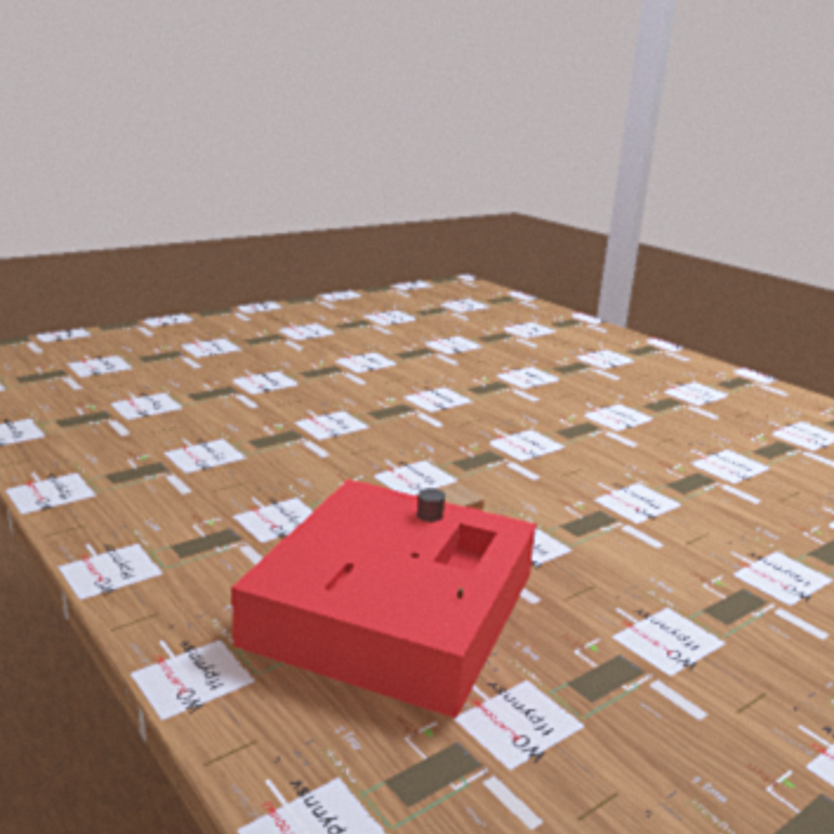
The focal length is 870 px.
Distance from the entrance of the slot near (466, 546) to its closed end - 26 mm
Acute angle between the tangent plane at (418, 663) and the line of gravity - 0 deg
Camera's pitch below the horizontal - 23 deg
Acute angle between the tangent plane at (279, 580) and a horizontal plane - 0 deg
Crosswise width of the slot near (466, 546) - 35 mm
